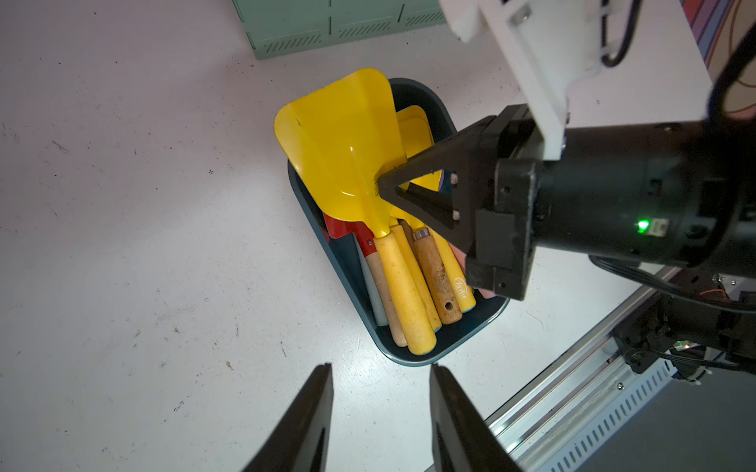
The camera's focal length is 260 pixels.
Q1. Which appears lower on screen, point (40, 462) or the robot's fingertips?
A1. Point (40, 462).

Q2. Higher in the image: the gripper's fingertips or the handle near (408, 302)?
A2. The handle near (408, 302).

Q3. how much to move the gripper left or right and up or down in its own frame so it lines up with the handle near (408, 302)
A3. 1.0 in to the right, then 2.9 in down.

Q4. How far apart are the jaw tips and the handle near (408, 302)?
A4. 5.8 in.

